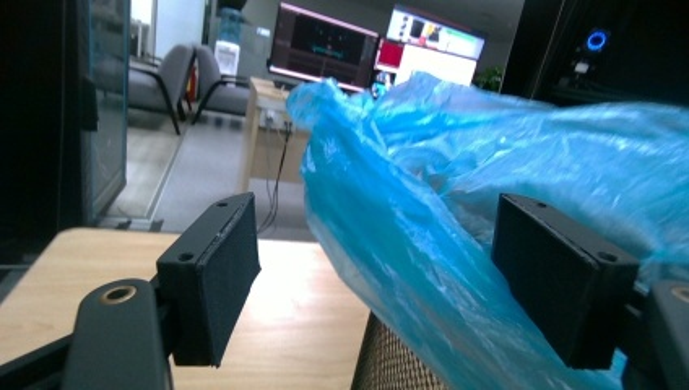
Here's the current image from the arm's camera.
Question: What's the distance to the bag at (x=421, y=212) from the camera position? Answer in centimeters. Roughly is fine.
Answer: 11 centimeters.

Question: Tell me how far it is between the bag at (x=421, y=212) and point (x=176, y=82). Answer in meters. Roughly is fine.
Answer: 3.50 meters.

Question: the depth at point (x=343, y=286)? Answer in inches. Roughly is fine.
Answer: 21 inches.

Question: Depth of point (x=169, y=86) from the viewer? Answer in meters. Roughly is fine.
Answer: 3.05 meters.

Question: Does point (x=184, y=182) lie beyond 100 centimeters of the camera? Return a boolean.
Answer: True

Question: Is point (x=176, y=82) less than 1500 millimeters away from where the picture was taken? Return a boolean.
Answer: False

